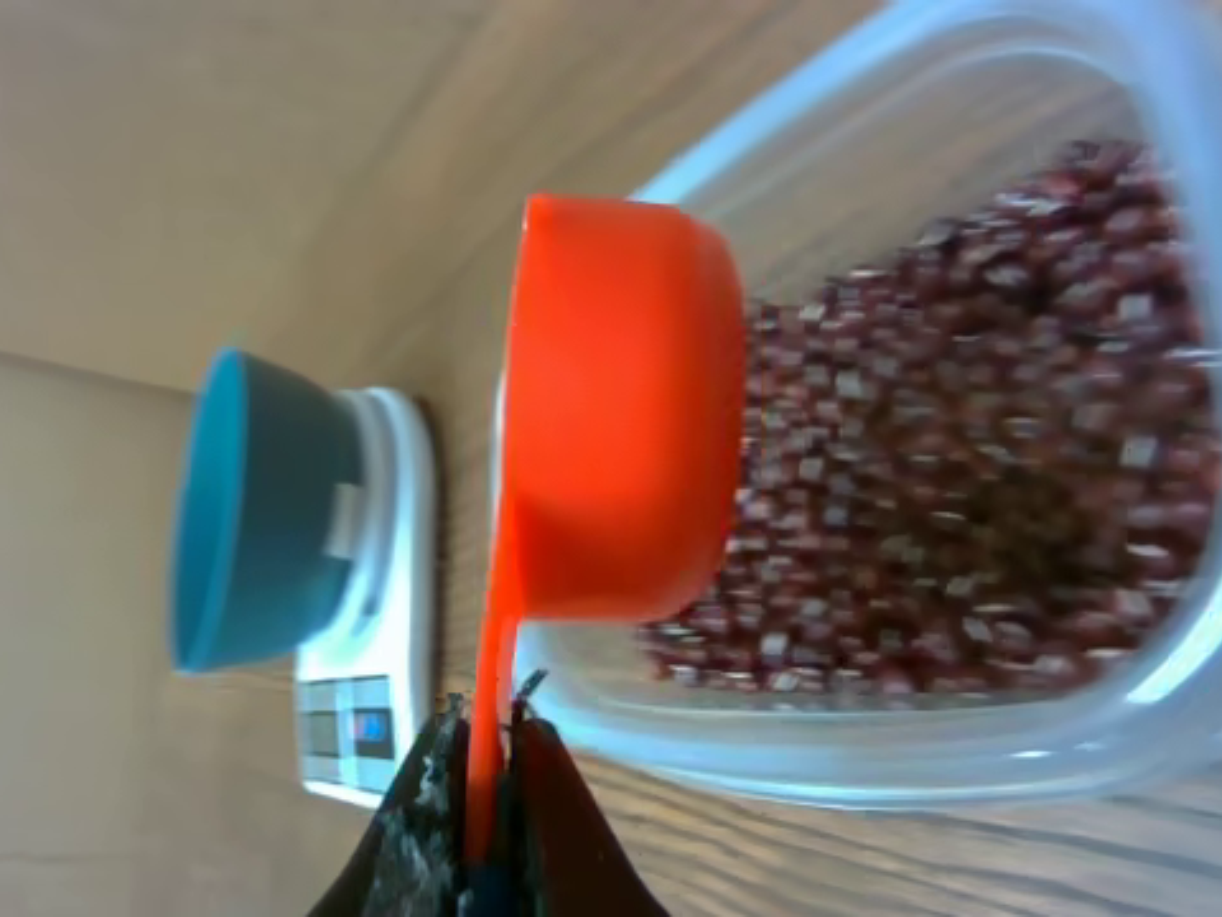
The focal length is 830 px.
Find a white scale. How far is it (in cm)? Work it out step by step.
Position in the image: (367, 658)
Endpoints: (362, 803), (368, 390)
Size in the image = √((368 − 362)² + (803 − 390)²) = 413 px
Real size ≈ 20.7 cm
Depth = focal length × real size / size in the image = 830 × 20.7 / 413 = 41.6 cm
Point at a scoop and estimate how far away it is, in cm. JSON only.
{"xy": [627, 294], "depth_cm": 9.7}
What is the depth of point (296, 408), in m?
0.388
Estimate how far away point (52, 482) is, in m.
1.068
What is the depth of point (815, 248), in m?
0.175
